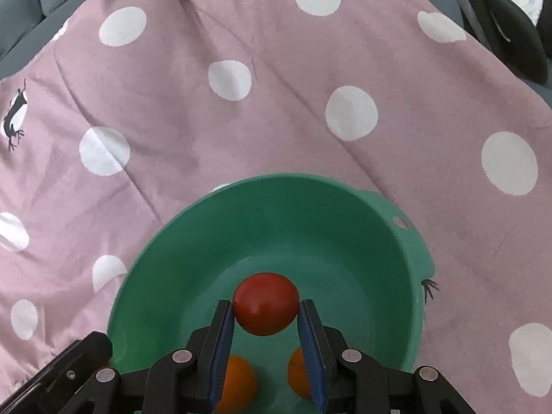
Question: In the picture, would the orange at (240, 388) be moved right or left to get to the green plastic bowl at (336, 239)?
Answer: Right.

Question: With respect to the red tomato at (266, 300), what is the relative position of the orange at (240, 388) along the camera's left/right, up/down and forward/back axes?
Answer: 0.6 inches left, then 2.7 inches down, then 1.4 inches forward.

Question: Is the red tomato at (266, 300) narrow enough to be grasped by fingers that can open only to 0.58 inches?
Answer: No.

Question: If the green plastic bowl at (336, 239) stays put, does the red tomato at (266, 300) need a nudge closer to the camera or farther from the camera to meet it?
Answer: Farther.

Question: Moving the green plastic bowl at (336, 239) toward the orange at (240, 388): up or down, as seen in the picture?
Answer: Down.

